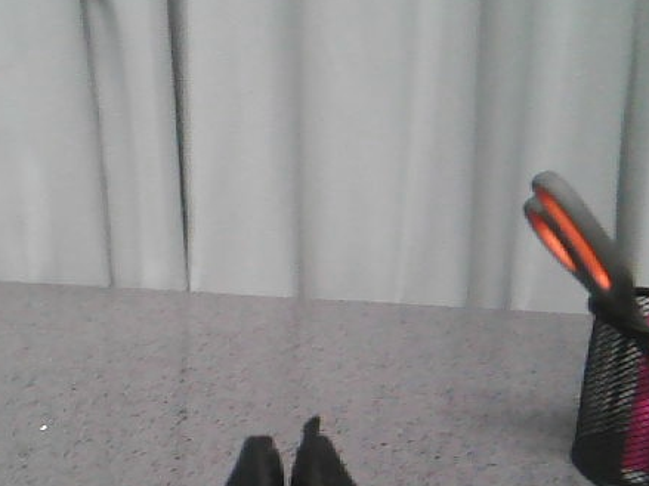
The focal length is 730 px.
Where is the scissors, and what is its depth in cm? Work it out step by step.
Position in the image: (559, 214)
Endpoints: (532, 181), (641, 326)
Size in the image = sqrt((641 - 532)**2 + (326 - 181)**2) = 181 px
Physical size ~ 9.1 cm
Distance = focal length * physical size / size in the image = 730 * 9.1 / 181 = 36.7 cm
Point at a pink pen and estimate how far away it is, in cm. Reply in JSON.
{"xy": [637, 466], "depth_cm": 38.4}
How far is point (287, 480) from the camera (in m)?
0.32
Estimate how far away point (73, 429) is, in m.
0.43
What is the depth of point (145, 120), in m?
0.63
